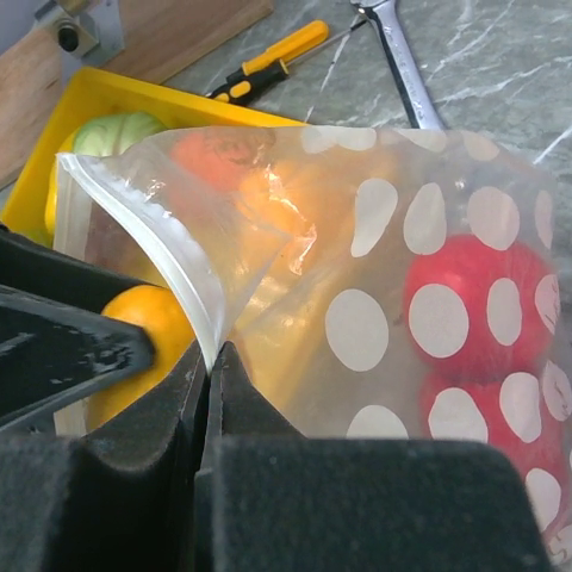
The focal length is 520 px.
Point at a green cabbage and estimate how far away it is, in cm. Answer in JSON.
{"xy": [110, 134], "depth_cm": 43.2}
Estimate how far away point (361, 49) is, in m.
0.431
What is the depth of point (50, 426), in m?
0.168
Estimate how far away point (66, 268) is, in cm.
20.3
